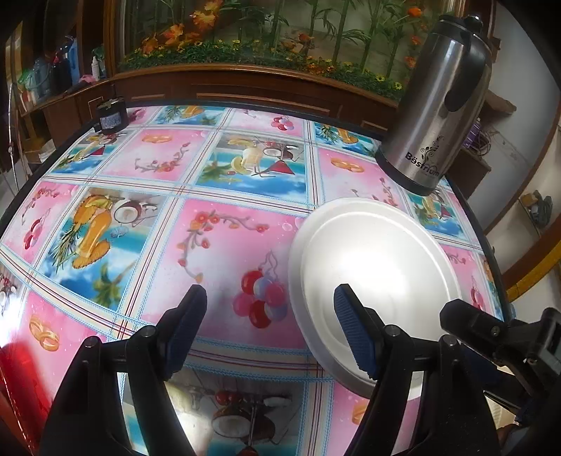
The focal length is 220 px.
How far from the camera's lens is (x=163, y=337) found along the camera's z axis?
0.069 metres

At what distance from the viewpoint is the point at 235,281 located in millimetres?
164

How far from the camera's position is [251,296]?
0.519 feet

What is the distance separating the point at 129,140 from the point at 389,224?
37.2 centimetres

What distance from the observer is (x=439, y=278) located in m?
0.141

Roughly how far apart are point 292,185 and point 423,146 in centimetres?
21.0

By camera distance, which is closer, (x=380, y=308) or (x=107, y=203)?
(x=380, y=308)

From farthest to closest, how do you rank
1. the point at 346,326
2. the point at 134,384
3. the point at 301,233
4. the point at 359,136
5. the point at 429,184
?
the point at 359,136 → the point at 429,184 → the point at 301,233 → the point at 346,326 → the point at 134,384

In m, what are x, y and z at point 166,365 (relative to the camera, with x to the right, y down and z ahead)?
(-0.038, 0.050, 0.062)

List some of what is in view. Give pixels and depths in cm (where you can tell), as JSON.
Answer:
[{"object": "white foam plate", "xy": [372, 267], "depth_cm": 17.4}, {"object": "small dark jar", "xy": [112, 118], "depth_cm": 26.7}, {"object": "table", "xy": [245, 228], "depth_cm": 19.8}, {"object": "tall steel vacuum flask", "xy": [438, 105]}]

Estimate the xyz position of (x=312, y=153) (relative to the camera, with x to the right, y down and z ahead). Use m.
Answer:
(0.063, -0.111, 0.299)

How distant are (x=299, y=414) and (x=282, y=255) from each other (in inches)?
5.13

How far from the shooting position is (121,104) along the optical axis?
26.6 cm

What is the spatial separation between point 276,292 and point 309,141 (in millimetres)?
251

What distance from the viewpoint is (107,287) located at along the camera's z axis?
0.456 ft

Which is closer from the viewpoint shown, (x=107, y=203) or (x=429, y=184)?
(x=107, y=203)

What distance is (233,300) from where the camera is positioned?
0.507 ft

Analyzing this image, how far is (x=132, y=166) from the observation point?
23.5 cm
